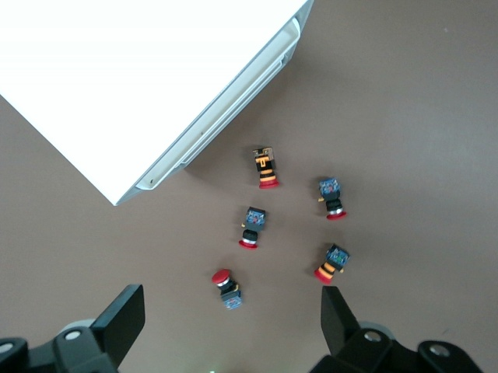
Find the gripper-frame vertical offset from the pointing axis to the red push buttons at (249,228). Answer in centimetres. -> 5.0 cm down
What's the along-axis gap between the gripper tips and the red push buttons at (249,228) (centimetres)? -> 41.7 cm
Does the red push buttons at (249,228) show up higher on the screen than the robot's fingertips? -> yes
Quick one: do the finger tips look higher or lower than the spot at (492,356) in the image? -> higher
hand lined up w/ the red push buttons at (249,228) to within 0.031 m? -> no
